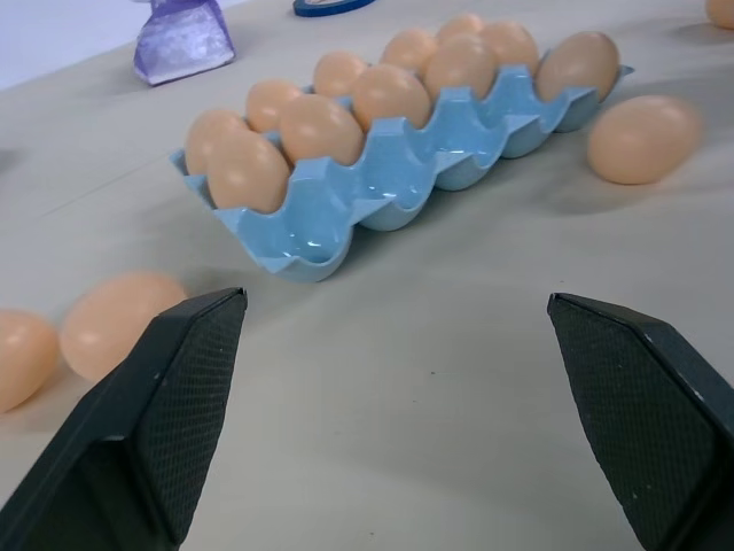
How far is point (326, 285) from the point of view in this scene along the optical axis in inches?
8.70

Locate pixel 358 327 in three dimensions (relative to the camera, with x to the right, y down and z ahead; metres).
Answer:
(-0.004, 0.022, 0.193)

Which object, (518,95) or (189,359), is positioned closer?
(189,359)

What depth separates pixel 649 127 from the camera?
207mm

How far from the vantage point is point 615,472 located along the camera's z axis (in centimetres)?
7.7

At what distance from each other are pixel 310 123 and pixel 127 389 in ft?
0.65

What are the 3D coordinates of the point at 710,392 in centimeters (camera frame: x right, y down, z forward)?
(4.8, 1.6, 6.2)

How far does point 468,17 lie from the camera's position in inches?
12.08

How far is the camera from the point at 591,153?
0.23 metres

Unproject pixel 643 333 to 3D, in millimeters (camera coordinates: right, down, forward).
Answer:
(45, 9, 73)

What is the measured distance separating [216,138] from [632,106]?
21.1 centimetres

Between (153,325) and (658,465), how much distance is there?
0.08 metres

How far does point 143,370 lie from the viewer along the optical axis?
0.07 m

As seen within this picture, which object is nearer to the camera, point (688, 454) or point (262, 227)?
point (688, 454)

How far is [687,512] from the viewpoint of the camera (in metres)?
0.06

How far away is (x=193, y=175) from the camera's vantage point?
25.2 centimetres

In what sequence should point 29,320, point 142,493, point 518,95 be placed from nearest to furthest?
point 142,493, point 29,320, point 518,95

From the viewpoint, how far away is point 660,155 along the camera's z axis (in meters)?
0.21

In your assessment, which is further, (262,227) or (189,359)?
(262,227)

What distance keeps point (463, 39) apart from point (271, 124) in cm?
12.9

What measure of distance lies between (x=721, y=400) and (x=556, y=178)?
0.692 ft

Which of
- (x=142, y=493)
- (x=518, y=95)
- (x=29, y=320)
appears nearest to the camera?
(x=142, y=493)

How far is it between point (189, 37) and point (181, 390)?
0.57 metres
